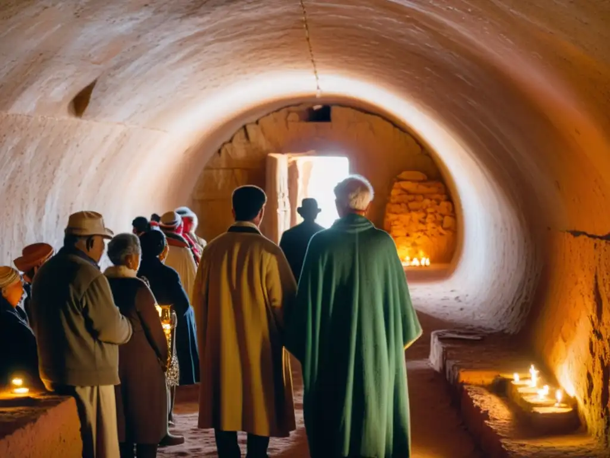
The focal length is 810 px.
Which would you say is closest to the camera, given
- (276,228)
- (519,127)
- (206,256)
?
(206,256)

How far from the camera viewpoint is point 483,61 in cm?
475

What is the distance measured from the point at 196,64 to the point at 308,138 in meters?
6.86

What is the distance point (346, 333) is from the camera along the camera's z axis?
406cm

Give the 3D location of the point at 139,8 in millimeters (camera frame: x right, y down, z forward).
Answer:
(-916, -1223, 4492)

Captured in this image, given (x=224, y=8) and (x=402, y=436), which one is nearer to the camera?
(x=402, y=436)

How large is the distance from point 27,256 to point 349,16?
99.5 inches

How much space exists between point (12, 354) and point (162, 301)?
1.29 m

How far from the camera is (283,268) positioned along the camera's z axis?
430 cm

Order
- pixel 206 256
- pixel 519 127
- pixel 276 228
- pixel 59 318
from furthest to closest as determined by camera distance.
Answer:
pixel 276 228 > pixel 519 127 > pixel 206 256 > pixel 59 318

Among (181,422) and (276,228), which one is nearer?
(181,422)

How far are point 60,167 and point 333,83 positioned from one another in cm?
446

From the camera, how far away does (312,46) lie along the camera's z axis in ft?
22.5

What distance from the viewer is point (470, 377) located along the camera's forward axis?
6008mm

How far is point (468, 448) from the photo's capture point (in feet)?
17.4

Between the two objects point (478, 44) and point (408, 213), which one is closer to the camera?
point (478, 44)

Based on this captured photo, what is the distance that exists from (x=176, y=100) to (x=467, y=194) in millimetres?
5072

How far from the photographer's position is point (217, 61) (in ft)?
22.4

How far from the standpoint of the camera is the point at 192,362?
17.8ft

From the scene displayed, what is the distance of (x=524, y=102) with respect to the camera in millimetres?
5008

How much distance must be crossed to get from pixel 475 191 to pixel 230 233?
6.45 metres

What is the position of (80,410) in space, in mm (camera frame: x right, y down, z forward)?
(-1010, 817, 3650)

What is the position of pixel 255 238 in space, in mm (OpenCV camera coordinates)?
(-266, 49, 4332)
